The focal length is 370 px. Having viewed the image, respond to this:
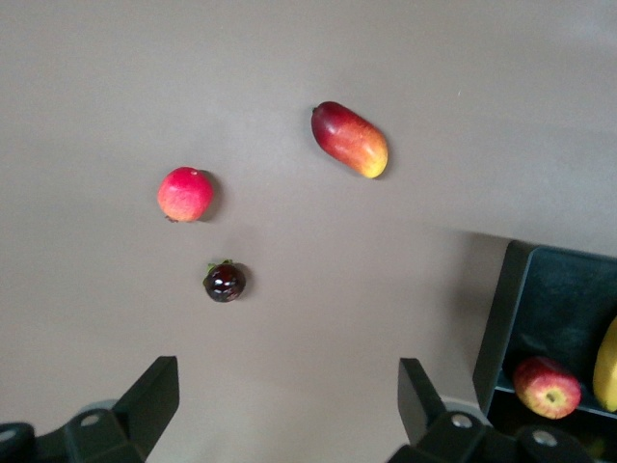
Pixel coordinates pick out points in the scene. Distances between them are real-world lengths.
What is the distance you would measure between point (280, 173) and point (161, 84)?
9.15 inches

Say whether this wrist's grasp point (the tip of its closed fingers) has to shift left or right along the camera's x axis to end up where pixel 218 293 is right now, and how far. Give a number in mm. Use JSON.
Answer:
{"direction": "left", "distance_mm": 128}

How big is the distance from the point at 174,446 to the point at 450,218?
62.4 cm

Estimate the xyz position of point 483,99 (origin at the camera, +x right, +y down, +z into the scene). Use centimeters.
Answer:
(22.8, -18.0, 49.1)

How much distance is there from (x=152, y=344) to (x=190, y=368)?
7.9 centimetres

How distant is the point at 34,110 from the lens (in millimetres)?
623

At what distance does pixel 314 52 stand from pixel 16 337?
74.5 cm

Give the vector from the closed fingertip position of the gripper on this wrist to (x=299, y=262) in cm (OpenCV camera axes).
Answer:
(-0.9, -2.0, 41.2)

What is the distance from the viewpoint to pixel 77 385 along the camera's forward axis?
2.284 ft

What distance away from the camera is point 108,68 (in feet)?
1.924

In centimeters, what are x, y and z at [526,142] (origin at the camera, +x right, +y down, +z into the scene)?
(28.4, -12.3, 48.9)

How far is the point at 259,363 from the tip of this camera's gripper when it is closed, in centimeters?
48.3

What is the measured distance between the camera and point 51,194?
0.642 metres

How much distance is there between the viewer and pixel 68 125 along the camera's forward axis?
616 mm

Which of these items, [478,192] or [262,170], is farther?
[262,170]

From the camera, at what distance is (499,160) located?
49.9 centimetres

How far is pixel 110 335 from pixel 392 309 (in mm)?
499

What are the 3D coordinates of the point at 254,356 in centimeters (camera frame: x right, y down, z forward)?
(-9.5, 20.0, 61.7)

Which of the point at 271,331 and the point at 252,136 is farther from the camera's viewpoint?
the point at 271,331

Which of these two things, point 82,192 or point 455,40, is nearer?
point 455,40

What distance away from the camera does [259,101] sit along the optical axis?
21.63 inches

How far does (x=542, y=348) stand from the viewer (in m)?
0.527

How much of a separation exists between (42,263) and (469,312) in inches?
28.68

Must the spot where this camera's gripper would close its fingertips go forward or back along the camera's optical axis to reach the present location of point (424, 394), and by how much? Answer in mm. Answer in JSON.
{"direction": "back", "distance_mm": 44}

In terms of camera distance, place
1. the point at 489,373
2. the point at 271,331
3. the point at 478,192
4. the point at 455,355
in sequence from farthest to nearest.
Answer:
the point at 271,331, the point at 455,355, the point at 478,192, the point at 489,373

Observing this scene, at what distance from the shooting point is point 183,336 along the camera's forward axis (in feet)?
2.091

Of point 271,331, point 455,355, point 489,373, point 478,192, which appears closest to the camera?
point 489,373
